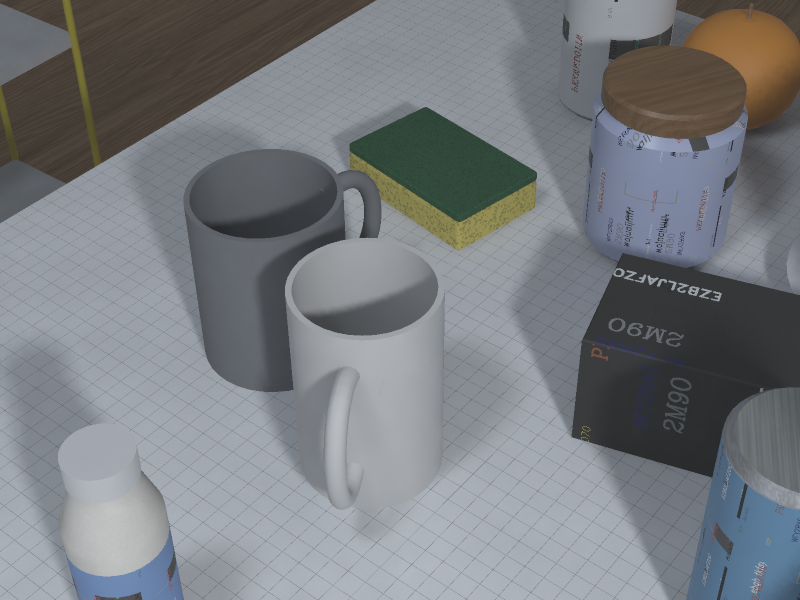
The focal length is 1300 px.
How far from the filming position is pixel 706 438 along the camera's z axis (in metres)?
0.633

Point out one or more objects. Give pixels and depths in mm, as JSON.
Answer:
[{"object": "jar", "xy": [664, 155], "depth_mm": 713}, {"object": "bottle", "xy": [114, 520], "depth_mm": 503}]

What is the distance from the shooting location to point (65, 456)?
0.498 metres

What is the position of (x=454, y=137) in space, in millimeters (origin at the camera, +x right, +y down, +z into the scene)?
(35, -104, 833)

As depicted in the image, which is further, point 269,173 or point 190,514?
point 269,173

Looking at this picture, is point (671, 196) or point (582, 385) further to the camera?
point (671, 196)

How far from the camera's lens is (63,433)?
2.219ft

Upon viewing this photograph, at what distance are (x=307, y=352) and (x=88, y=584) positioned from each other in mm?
137

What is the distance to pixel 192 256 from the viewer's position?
670 millimetres

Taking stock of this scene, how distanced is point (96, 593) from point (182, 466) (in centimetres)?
13.8

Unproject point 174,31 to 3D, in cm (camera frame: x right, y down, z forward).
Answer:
(-49.4, -58.9, 284.6)

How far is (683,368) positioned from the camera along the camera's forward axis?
2.005ft

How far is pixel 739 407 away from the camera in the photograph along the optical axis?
1.695 ft

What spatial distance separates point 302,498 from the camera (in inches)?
25.23

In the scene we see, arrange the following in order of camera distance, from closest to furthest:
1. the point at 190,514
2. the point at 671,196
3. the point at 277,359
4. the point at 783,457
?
the point at 783,457 < the point at 190,514 < the point at 277,359 < the point at 671,196

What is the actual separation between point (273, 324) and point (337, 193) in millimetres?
75

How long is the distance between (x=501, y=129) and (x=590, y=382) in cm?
29.8

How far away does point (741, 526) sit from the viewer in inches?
19.83
